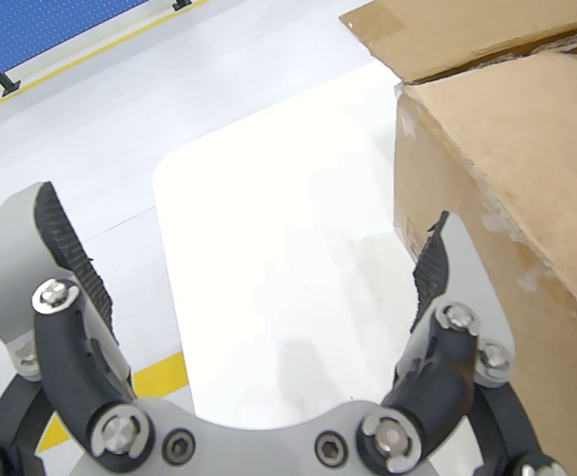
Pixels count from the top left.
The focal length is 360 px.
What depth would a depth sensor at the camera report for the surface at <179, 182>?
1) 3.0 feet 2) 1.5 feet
2) 1.5 feet
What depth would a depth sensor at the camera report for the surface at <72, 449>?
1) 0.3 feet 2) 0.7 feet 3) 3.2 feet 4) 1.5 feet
3) 3.2 feet
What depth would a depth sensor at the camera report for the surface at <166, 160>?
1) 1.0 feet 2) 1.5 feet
2) 1.5 feet
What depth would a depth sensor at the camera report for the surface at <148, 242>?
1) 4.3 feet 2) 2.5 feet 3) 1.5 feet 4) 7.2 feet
1) 4.3 feet
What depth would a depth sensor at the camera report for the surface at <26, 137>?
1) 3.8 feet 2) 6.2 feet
2) 6.2 feet
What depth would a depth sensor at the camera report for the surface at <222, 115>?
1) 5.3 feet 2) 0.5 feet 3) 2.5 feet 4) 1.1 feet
1) 5.3 feet
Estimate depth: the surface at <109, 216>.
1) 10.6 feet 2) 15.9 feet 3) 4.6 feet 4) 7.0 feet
3) 4.6 feet
